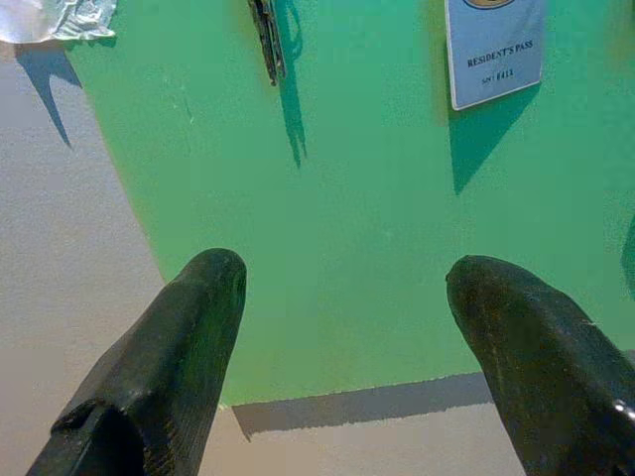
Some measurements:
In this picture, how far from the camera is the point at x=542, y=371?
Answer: around 6.7 cm
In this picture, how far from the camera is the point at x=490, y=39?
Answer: around 16.4 cm
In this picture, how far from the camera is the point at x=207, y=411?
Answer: around 7.7 cm
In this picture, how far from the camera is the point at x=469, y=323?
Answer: around 9.3 cm
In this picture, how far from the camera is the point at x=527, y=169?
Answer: around 19.1 cm
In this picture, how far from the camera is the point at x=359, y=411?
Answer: around 29.5 cm
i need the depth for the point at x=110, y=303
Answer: around 23.7 cm
